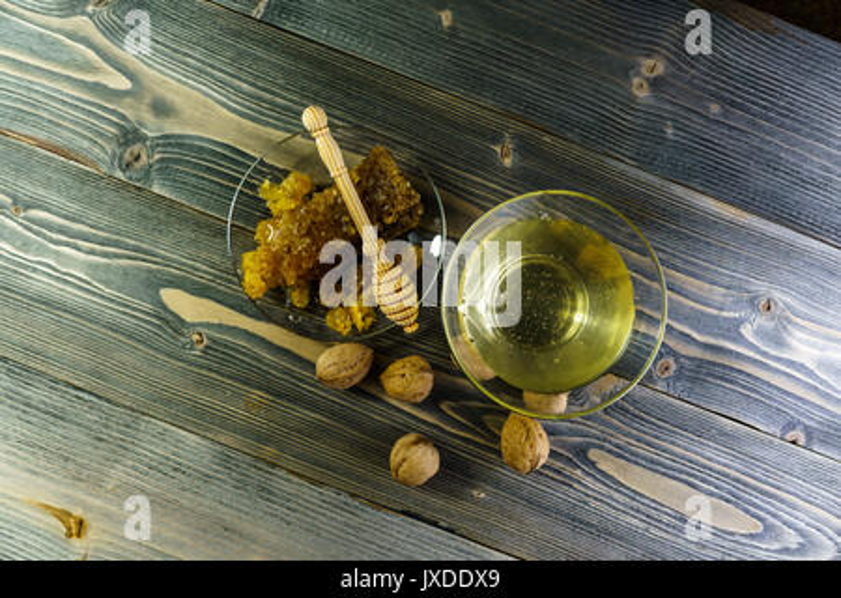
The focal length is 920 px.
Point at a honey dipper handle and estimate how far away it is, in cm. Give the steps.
Pixel: (339, 174)
Edges: (309, 107), (376, 255)
Span in the image = √((376 - 309)² + (255 - 107)²) = 162 px
True span ≈ 10.3 cm
Distance = focal length · true span / span in the image = 920 · 10.3 / 162 = 58.5 cm
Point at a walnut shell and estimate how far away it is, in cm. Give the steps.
Pixel: (524, 443)
Edges: (514, 413), (533, 469)
Span in the image = √((533 - 514)² + (469 - 413)²) = 59 px
True span ≈ 4.0 cm
Distance = focal length · true span / span in the image = 920 · 4.0 / 59 = 62.4 cm
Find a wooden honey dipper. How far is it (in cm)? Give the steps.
Pixel: (372, 247)
Edges: (309, 107), (413, 331)
Span in the image = √((413 - 309)² + (331 - 107)²) = 247 px
True span ≈ 15.8 cm
Distance = focal length · true span / span in the image = 920 · 15.8 / 247 = 58.9 cm
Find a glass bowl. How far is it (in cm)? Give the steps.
Pixel: (555, 305)
Edges: (494, 400), (617, 210)
Span in the image = √((617 - 494)² + (400 - 210)²) = 226 px
True span ≈ 13.9 cm
Distance = focal length · true span / span in the image = 920 · 13.9 / 226 = 56.6 cm
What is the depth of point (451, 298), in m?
0.560
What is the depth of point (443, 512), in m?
0.645
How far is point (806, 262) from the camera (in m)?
0.653
